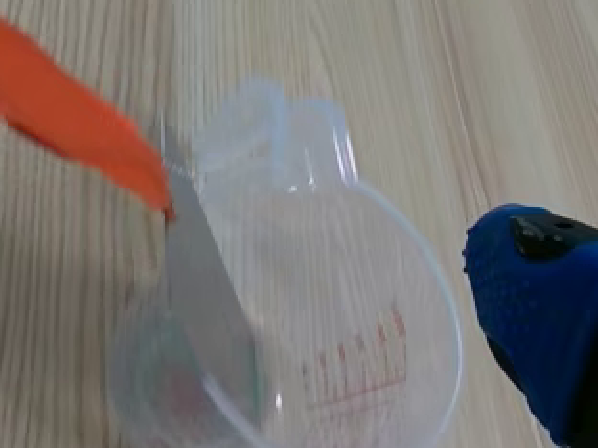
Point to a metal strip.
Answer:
[206, 286]

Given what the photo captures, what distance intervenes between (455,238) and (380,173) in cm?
4.9

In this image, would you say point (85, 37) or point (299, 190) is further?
point (85, 37)

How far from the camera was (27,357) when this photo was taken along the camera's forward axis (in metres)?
0.239

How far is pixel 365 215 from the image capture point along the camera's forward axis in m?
0.233

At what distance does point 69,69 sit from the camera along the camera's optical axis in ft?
0.962

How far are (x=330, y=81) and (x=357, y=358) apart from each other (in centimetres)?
16.7

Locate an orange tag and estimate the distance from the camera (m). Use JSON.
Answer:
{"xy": [60, 112], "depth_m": 0.106}

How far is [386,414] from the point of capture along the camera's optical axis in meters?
0.226

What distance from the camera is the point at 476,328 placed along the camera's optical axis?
0.356 metres

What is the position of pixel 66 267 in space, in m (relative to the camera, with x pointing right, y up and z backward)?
(-0.082, -0.015, -0.259)

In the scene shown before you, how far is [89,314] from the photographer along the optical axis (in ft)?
0.841

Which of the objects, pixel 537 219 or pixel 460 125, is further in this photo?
pixel 460 125

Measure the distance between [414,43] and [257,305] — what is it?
202mm

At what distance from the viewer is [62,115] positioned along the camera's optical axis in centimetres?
10.6

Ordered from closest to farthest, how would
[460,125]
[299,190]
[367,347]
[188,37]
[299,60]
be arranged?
[299,190]
[367,347]
[188,37]
[299,60]
[460,125]

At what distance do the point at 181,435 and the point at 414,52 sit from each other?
0.278 meters

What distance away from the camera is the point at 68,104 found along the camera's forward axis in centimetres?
10.7

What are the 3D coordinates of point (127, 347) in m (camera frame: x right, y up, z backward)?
(-0.055, -0.040, -0.237)
